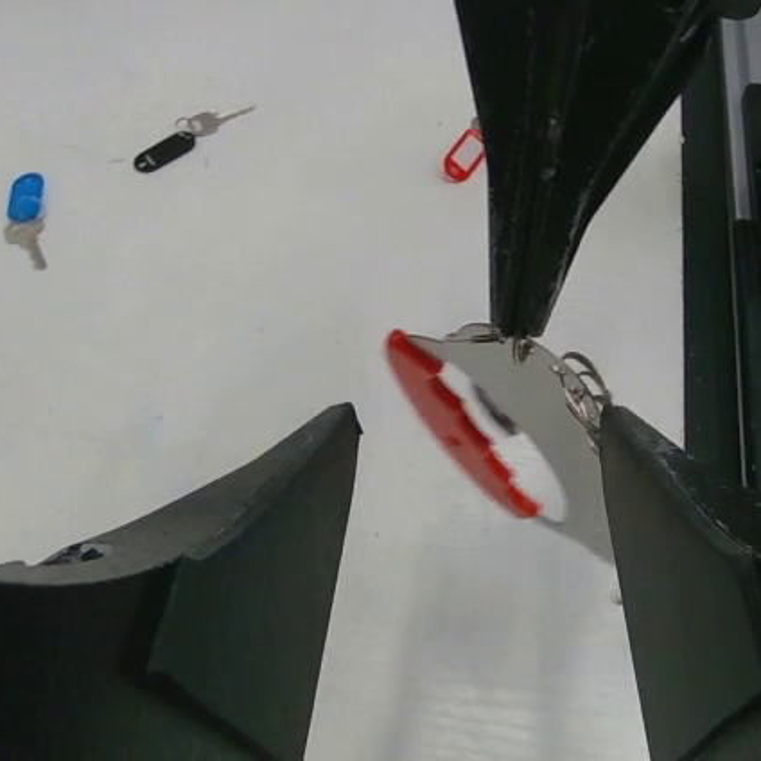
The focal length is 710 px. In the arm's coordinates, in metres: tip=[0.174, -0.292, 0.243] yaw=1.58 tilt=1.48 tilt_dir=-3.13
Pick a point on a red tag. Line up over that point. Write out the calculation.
Red tag: pixel (465, 157)
Going straight down, the gripper lands at: (483, 640)
Gap right in the picture ≈ -0.014 m
Gap up in the picture ≈ 0.325 m
Picture right, in the arm's axes = (cos(yaw), sin(yaw)) = (cos(1.58), sin(1.58)) = (-0.009, 1.000)
Picture up, in the arm's axes = (-sin(yaw), cos(yaw)) = (-1.000, -0.009)
Move = gap right * picture right + gap up * picture up = -0.014 * (-0.009, 1.000) + 0.325 * (-1.000, -0.009) = (-0.325, -0.017) m
Target = tip + move = (0.174, -0.292) + (-0.325, -0.017) = (-0.151, -0.309) m
Length of the move = sqrt((-0.325)^2 + (-0.017)^2) = 0.325 m
Lined up to begin with (within 0.02 m)? 0.325 >= 0.02, so no
